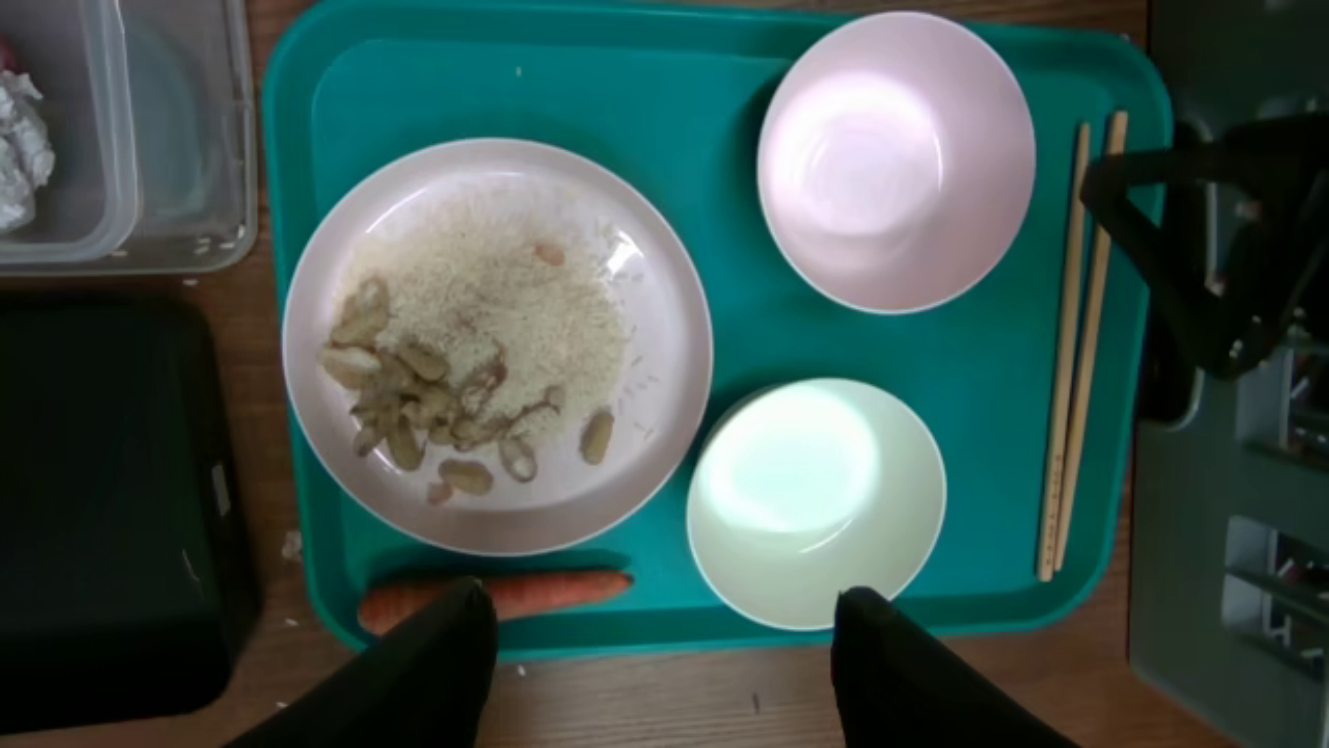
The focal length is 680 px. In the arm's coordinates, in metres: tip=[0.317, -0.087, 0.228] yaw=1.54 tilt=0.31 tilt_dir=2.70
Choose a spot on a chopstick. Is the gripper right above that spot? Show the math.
Chopstick: at (1118, 115)
Going straight down, the gripper lands at: (602, 364)
Error right in the picture: about 0.250 m
Error up in the picture: about 0.122 m
Picture right, in the arm's axes = (cos(yaw), sin(yaw)) = (cos(1.54), sin(1.54)) = (0.031, 1.000)
Picture up, in the arm's axes = (-sin(yaw), cos(yaw)) = (-1.000, 0.031)
Move = error right * picture right + error up * picture up = 0.250 * (0.031, 1.000) + 0.122 * (-1.000, 0.031) = (-0.114, 0.254) m
New position = tip + move = (0.317, -0.087) + (-0.114, 0.254) = (0.203, 0.167) m
Distance to move = sqrt((-0.114)^2 + 0.254^2) = 0.278 m
Lined up (within 0.02 m)? 0.278 >= 0.02, so no
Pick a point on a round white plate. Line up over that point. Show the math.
Round white plate: at (543, 516)
Going straight down, the gripper lands at: (602, 364)
Error right in the picture: about -0.029 m
Error up in the picture: about -0.074 m
Picture right, in the arm's axes = (cos(yaw), sin(yaw)) = (cos(1.54), sin(1.54)) = (0.031, 1.000)
Picture up, in the arm's axes = (-sin(yaw), cos(yaw)) = (-1.000, 0.031)
Move = error right * picture right + error up * picture up = -0.029 * (0.031, 1.000) + (-0.074) * (-1.000, 0.031) = (0.073, -0.031) m
New position = tip + move = (0.317, -0.087) + (0.073, -0.031) = (0.390, -0.118) m
Distance to move = sqrt(0.073^2 + (-0.031)^2) = 0.079 m
Already lined up (within 0.02 m)? 0.079 >= 0.02, so no
